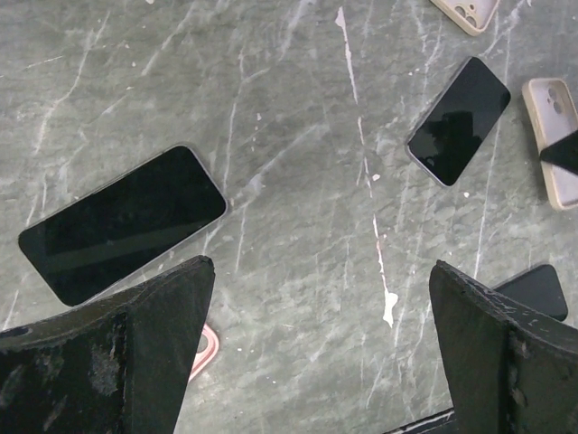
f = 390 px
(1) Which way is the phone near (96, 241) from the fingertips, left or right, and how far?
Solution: It comes to 185 mm to the left.
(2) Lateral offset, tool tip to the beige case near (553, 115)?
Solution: Around 261 mm to the right.
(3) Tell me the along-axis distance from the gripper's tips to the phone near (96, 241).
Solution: Around 97 mm forward.
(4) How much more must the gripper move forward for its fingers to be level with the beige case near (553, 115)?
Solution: The beige case near (553, 115): 308 mm.
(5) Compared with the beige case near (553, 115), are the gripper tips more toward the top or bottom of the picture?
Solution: The gripper tips are closer to the bottom edge than the beige case near (553, 115).
